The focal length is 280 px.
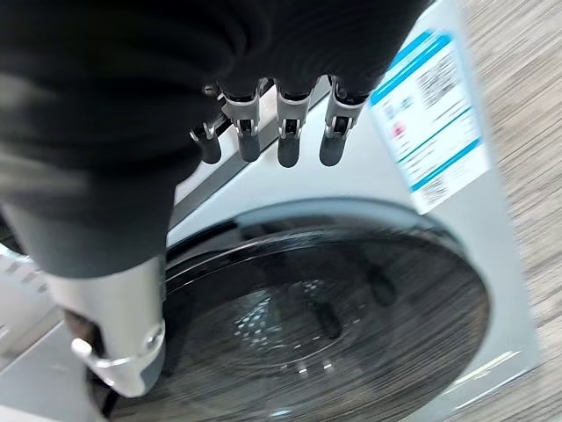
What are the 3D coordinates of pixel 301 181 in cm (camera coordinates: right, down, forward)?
(2.5, -3.1, 19.9)

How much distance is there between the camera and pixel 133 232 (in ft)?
0.200

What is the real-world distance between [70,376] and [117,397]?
65 mm

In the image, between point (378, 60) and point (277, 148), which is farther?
point (277, 148)

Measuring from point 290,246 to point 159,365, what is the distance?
119mm

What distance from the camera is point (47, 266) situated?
0.061m

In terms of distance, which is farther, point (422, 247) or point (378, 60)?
point (422, 247)

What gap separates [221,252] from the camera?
0.205 m

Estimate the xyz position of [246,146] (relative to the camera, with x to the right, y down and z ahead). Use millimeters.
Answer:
(-13, -48, 169)

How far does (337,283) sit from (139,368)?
6.49 inches

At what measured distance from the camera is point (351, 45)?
6.5 cm

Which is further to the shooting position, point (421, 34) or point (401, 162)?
point (401, 162)

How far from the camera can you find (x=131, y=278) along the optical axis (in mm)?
70

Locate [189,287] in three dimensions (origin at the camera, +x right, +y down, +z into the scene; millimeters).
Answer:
(-58, 47, 208)

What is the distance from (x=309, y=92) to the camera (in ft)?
0.411

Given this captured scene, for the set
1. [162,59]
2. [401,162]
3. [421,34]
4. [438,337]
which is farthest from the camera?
[438,337]

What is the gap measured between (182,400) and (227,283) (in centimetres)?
18.1

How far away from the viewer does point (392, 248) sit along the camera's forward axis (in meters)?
0.213

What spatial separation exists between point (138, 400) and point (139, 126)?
0.320 meters

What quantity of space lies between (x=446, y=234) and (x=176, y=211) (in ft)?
0.730

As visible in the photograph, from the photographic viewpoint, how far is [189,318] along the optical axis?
22.4 centimetres

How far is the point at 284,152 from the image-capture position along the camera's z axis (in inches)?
6.73

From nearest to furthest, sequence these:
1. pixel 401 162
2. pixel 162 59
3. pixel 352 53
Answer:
pixel 162 59 < pixel 352 53 < pixel 401 162
